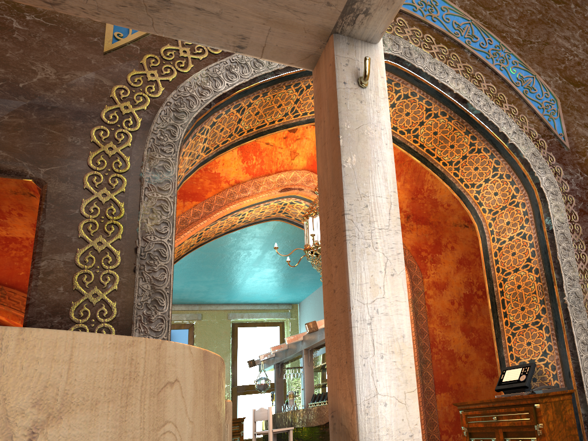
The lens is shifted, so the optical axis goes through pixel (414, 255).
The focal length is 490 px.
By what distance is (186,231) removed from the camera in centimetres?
649

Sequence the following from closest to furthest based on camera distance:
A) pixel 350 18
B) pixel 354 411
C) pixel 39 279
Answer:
pixel 354 411 → pixel 350 18 → pixel 39 279

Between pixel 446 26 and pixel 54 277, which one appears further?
pixel 446 26

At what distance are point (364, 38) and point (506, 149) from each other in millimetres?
3677

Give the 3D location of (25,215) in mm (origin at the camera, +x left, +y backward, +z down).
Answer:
(2824, -3568, -291)

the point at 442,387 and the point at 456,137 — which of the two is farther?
the point at 442,387

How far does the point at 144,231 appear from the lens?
3234 mm

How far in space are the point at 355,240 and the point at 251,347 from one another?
533 inches

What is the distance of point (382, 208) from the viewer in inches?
68.1

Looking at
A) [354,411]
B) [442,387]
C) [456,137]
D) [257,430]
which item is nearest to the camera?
[354,411]

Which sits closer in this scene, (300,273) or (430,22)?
(430,22)

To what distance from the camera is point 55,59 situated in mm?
3386

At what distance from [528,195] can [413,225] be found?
319 cm

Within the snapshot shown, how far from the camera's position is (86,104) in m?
3.39

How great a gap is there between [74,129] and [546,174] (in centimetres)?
428

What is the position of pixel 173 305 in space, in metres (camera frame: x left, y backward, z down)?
(6.47, -13.31, 1.35)

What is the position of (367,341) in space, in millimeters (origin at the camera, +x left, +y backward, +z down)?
(137, -1545, 273)

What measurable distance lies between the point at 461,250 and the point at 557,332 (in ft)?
12.7

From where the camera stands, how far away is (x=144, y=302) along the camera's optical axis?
3100 mm

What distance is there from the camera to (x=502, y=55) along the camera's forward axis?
5.76m

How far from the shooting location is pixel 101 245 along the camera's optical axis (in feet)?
10.4

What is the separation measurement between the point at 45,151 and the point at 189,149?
1.04m

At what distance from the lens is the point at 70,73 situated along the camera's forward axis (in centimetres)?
341
